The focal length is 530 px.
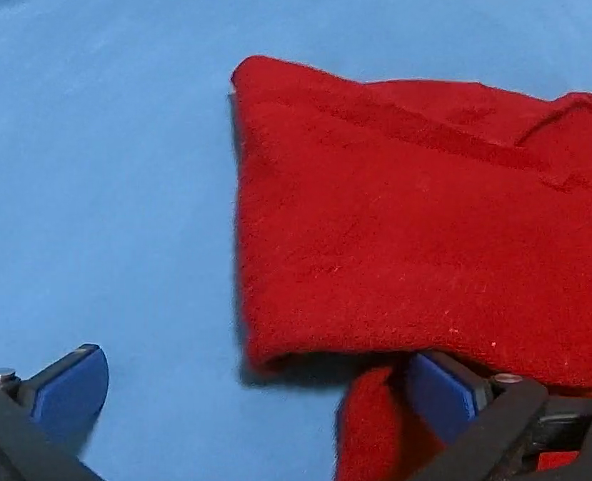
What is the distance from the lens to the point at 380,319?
14.4cm

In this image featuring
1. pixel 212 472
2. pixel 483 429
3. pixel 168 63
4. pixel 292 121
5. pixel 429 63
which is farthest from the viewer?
pixel 429 63

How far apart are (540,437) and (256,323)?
0.275 ft

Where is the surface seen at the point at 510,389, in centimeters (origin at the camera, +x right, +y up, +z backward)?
(4.3, -2.9, -9.7)

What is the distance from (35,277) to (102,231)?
29 millimetres

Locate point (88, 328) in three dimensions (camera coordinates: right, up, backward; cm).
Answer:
(-6.2, -2.7, -15.0)

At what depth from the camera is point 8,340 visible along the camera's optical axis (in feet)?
0.464

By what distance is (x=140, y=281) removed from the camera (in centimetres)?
16.5

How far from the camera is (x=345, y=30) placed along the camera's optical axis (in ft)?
0.994

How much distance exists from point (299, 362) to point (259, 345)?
17 millimetres

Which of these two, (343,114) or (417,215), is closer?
(417,215)

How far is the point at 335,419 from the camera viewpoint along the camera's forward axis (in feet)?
0.484

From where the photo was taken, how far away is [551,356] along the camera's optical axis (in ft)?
0.489

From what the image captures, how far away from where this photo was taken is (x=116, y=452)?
12.9 cm

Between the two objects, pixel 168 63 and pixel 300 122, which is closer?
pixel 300 122

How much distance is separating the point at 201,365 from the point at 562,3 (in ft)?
1.658

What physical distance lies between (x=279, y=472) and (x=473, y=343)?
65 mm

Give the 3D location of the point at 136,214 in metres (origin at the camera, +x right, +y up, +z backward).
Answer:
(-0.056, 0.009, -0.182)

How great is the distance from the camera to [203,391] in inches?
5.75

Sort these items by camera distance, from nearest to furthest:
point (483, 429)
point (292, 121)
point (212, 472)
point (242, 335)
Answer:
point (483, 429)
point (212, 472)
point (242, 335)
point (292, 121)

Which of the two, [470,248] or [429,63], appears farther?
[429,63]

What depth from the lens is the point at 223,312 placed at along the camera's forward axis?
6.45 inches

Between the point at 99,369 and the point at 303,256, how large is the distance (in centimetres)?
6.7
